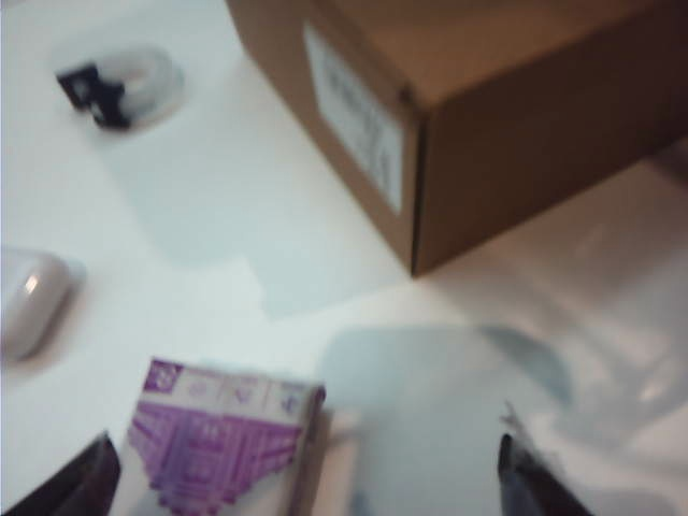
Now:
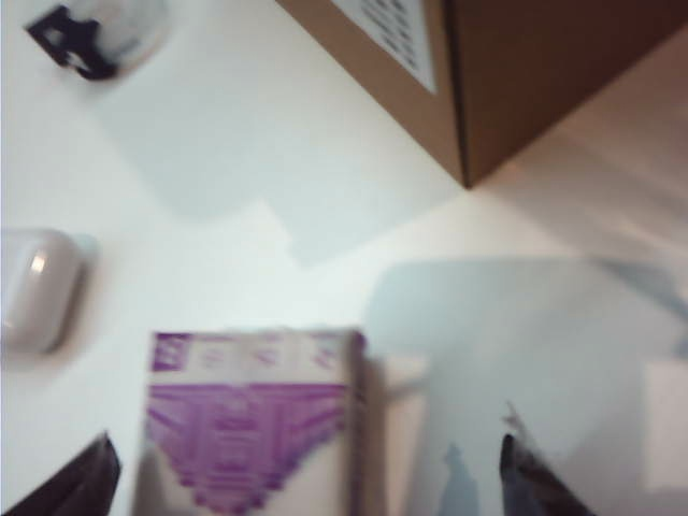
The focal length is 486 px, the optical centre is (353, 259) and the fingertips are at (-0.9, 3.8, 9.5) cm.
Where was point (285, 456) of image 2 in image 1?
[242, 477]
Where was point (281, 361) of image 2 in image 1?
[253, 401]
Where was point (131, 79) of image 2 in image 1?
[142, 135]
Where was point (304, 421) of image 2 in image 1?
[263, 452]
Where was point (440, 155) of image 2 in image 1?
[396, 249]
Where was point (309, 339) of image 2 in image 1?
[279, 386]
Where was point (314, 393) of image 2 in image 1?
[275, 431]
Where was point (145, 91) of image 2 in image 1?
[153, 149]
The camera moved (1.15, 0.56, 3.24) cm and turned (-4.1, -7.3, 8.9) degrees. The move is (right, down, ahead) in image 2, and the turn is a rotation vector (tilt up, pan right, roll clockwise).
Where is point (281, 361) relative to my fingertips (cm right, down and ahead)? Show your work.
Match in image 1: (253, 401)
Lens distortion: small
Without the rotation = (253, 401) rotated by (4.1, 7.3, -8.9) degrees = (337, 371)
Parallax in x = 337 − 281 = 56 px
Pixels from centre = 337 − 353 = -16 px
Depth = (focal length × move right − pixels from centre × move ahead) / parallax = (486 × 1.15 − (-16) × 3.24) / 56 = (558.9 − (-51.84)) / 56 = 610.74 / 56 = 10.9 cm
Right of the camera = (x − centre x) × depth / focal length = (281 − 353) × 10.9 / 486 = -1.6 cm
Down from the camera = (y − centre y) × depth / focal length = (361 − 259) × 10.9 / 486 = 2.3 cm
Offset = (right, down, depth) − fingertips = (-1.6, 2.3, 10.9) − (-0.9, 3.8, 9.5) = (-0.7, -1.5, 1.4) cm
Between the fingers? no
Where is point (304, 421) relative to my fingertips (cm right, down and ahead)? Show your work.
Match in image 1: (263, 452)
Lens distortion: small
Without the rotation = (263, 452) rotated by (4.1, 7.3, -8.9) degrees = (354, 417)
Parallax in x = 354 − 304 = 50 px
Pixels from centre = 354 − 353 = 1 px
Depth = (focal length × move right − pixels from centre × move ahead) / parallax = (486 × 1.15 − 1 × 3.24) / 50 = (558.9 − 3.24) / 50 = 555.66 / 50 = 11.1 cm
Right of the camera = (x − centre x) × depth / focal length = (304 − 353) × 11.1 / 486 = -1.1 cm
Down from the camera = (y − centre y) × depth / focal length = (421 − 259) × 11.1 / 486 = 3.7 cm
Offset = (right, down, depth) − fingertips = (-1.1, 3.7, 11.1) − (-0.9, 3.8, 9.5) = (-0.2, -0.1, 1.6) cm
Between the fingers? maybe
